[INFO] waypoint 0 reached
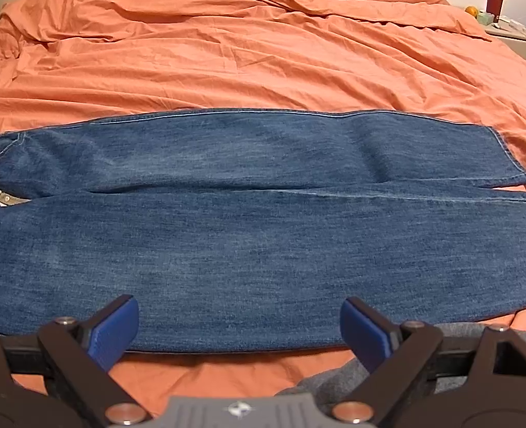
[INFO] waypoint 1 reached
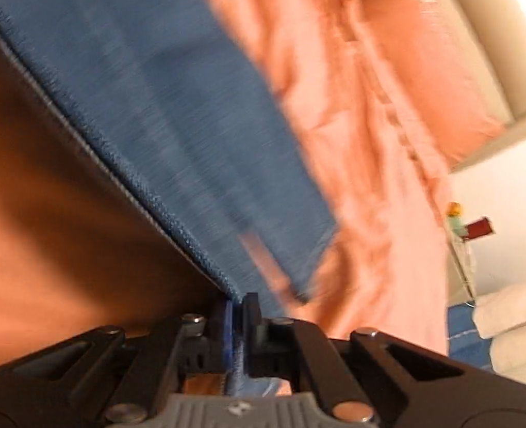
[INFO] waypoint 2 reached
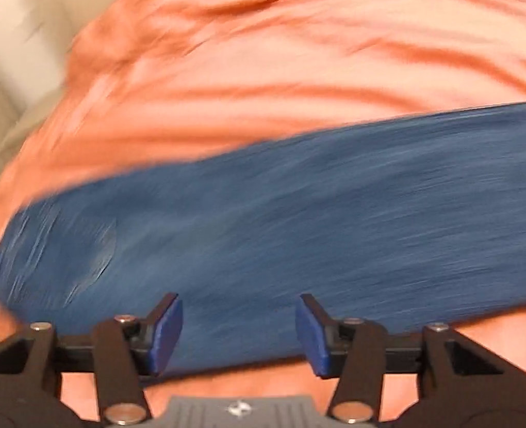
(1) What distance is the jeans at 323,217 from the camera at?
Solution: 340 mm from the camera.
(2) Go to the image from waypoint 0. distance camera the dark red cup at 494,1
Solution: It's about 1339 mm away.
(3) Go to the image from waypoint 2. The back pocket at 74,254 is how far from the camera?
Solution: About 424 mm.
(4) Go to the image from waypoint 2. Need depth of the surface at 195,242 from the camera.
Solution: About 383 mm.
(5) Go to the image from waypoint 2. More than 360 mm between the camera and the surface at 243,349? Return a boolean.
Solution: False
